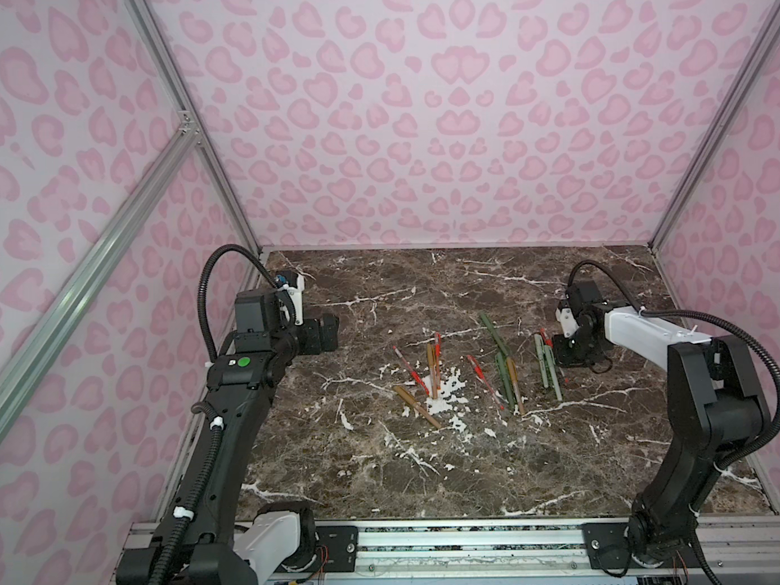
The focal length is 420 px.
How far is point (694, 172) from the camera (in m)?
1.05
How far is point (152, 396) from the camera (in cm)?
84.2
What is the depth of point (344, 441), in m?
0.88
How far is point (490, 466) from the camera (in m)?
0.84
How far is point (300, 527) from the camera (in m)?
0.65
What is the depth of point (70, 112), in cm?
65.9
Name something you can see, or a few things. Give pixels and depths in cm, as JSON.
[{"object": "dark green pen short", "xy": [501, 364], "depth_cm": 97.4}, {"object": "gold pen", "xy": [407, 396], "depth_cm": 93.2}, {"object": "dark green pen long", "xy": [482, 313], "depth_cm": 107.0}, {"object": "gold pen thin", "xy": [511, 361], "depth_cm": 98.6}, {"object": "gold pen", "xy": [431, 350], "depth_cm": 100.4}, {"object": "aluminium frame diagonal", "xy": [145, 190], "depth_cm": 78.7}]
